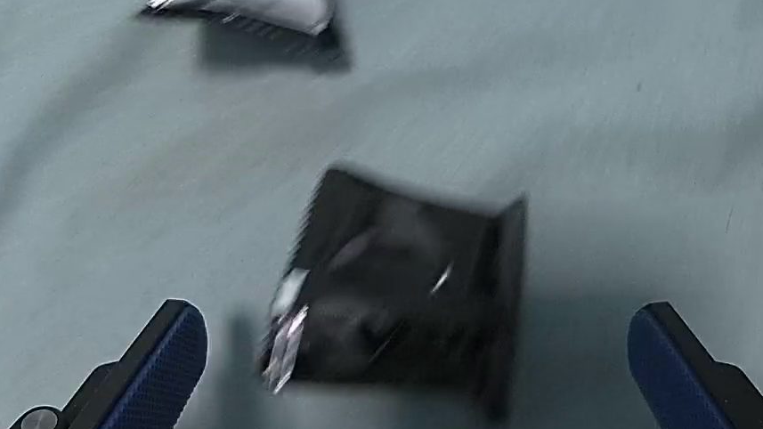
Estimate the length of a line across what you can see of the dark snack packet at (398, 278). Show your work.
True span: about 4.6 cm
Edge pixels: (383, 387), (412, 190)
Apparent span = sqrt((412 - 383)^2 + (387 - 190)^2) = 199 px
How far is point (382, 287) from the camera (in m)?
0.114
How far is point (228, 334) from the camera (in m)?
0.125
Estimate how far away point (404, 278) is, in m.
0.116
